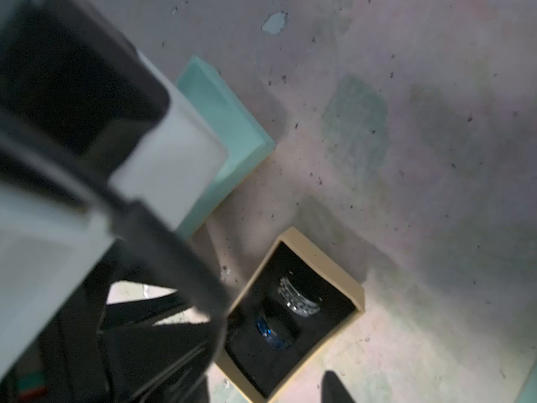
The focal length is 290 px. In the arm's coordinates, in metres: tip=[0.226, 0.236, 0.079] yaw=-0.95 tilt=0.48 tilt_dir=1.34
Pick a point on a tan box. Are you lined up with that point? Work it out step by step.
Tan box: at (322, 265)
Spot straight below the gripper: (296, 309)
Error right in the image ≈ 0.013 m
Error up in the image ≈ 0.025 m
Image right, in the arm's axes = (cos(yaw), sin(yaw)) = (cos(-0.95), sin(-0.95)) = (0.582, -0.813)
Image up, in the arm's axes = (-sin(yaw), cos(yaw)) = (0.813, 0.582)
Move = error right × image right + error up × image up = 0.013 × (0.582, -0.813) + 0.025 × (0.813, 0.582) = (0.028, 0.004) m
Target = tip + move = (0.226, 0.236) + (0.028, 0.004) = (0.254, 0.240) m
Distance to move = √(0.028² + 0.004²) = 0.028 m
Lined up (within 0.02 m)? 0.028 ≥ 0.02, so no
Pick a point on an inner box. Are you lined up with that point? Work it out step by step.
Inner box: at (282, 325)
Spot straight below the gripper: (296, 309)
Error right in the image ≈ -0.008 m
Error up in the image ≈ -0.011 m
Image right, in the arm's axes = (cos(yaw), sin(yaw)) = (cos(-0.95), sin(-0.95)) = (0.582, -0.813)
Image up, in the arm's axes = (-sin(yaw), cos(yaw)) = (0.813, 0.582)
Move = error right × image right + error up × image up = -0.008 × (0.582, -0.813) + (-0.011) × (0.813, 0.582) = (-0.014, 0.000) m
Target = tip + move = (0.226, 0.236) + (-0.014, 0.000) = (0.212, 0.236) m
Distance to move = √((-0.014)² + 0.000²) = 0.014 m
Lined up (within 0.02 m)? 0.014 < 0.02, so yes
